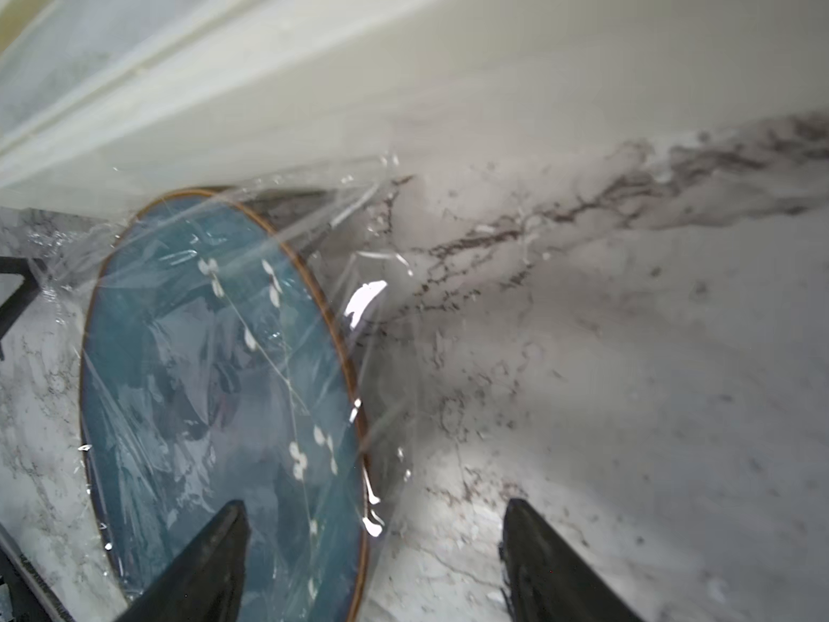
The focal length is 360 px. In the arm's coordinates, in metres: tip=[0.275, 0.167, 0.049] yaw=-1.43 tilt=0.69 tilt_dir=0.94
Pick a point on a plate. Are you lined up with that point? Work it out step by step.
Plate: at (222, 413)
Spot straight below the gripper: (429, 465)
Gap right in the picture: about -0.097 m
Gap up in the picture: about 0.009 m
Picture right, in the arm's axes = (cos(yaw), sin(yaw)) = (cos(-1.43), sin(-1.43)) = (0.140, -0.990)
Picture up, in the arm's axes = (-sin(yaw), cos(yaw)) = (0.990, 0.140)
Move = gap right * picture right + gap up * picture up = -0.097 * (0.140, -0.990) + 0.009 * (0.990, 0.140) = (-0.005, 0.097) m
Target = tip + move = (0.275, 0.167) + (-0.005, 0.097) = (0.270, 0.264) m
Distance to move = sqrt((-0.005)^2 + 0.097^2) = 0.097 m
Lined up (within 0.02 m)? 0.097 >= 0.02, so no
